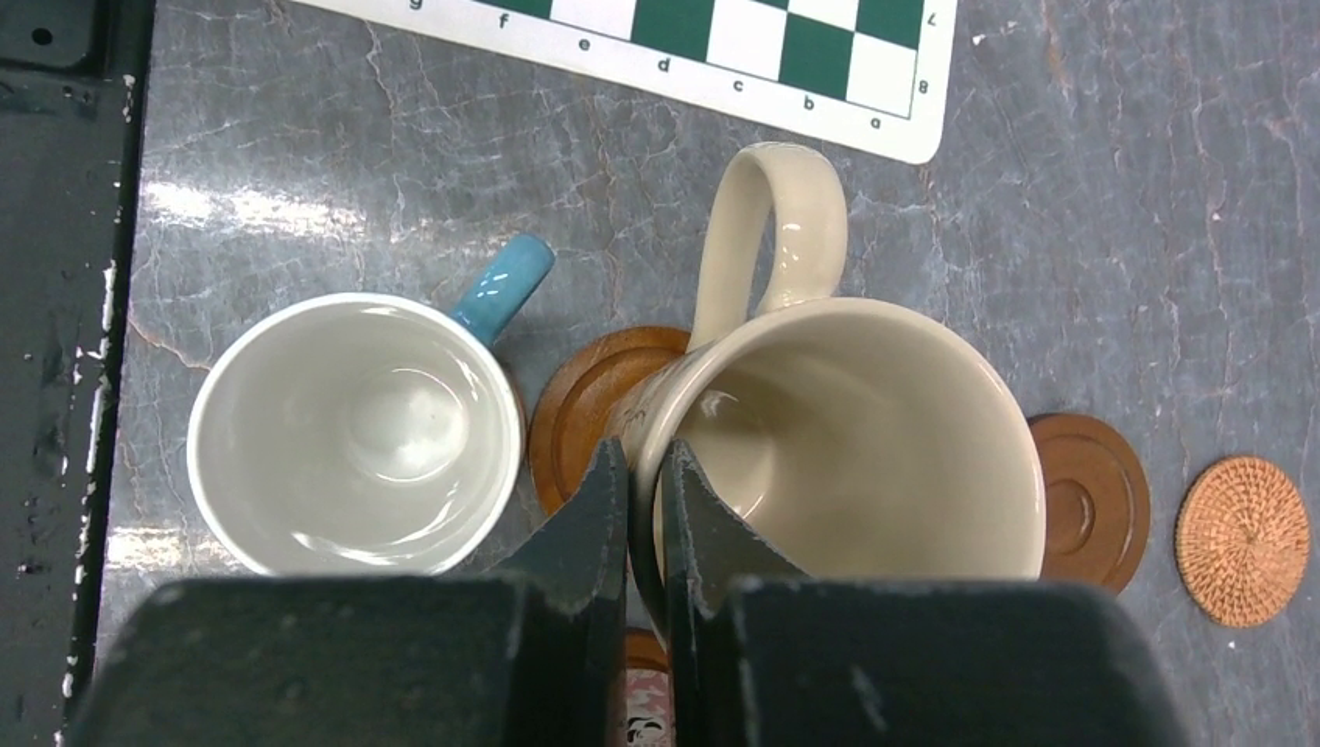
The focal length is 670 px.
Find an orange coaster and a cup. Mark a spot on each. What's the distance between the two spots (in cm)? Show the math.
Orange coaster: at (629, 354), depth ≈ 29.7 cm
Cup: at (355, 424), depth ≈ 27.4 cm
Gap in the image plane ≈ 11.5 cm
Depth gap = 29.7 - 27.4 = 2.3 cm
Distance = sqrt(gap in the image plane^2 + depth gap^2) = sqrt(11.5^2 + 2.3^2) = 11.7 cm
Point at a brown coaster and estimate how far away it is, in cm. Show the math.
Location: (1244, 529)
Opposite edges: (1242, 456), (1242, 626)
Span in the image = 626 - 456 = 170 px
Physical span ≈ 9.9 cm
Depth = focal length * physical span / span in the image = 670 * 9.9 / 170 = 39.0 cm
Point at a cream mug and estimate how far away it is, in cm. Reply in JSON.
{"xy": [846, 416], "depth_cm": 18.2}
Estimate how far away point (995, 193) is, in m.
0.36
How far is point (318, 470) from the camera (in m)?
0.23
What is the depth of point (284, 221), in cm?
27.2
